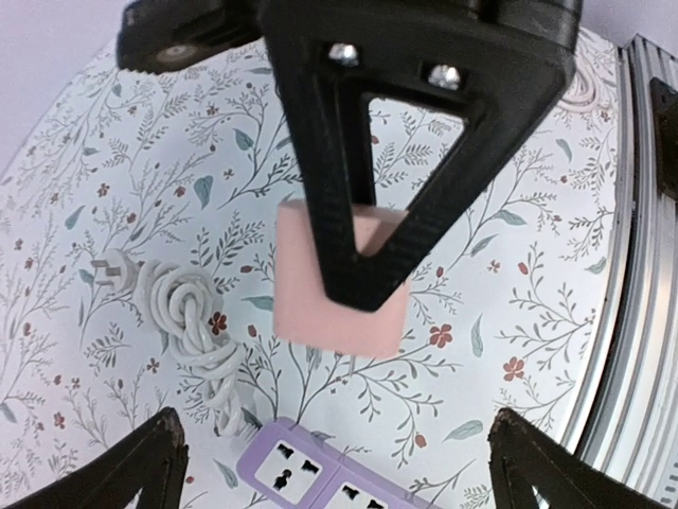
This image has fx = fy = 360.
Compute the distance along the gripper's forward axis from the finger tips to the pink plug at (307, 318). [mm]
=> Around 25 millimeters forward.
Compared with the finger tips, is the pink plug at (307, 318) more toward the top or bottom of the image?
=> The pink plug at (307, 318) is closer to the top edge than the finger tips.
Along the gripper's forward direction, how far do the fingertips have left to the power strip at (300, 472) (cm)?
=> It's 5.9 centimeters.
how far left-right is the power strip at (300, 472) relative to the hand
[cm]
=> It's 2.3 centimeters to the left.
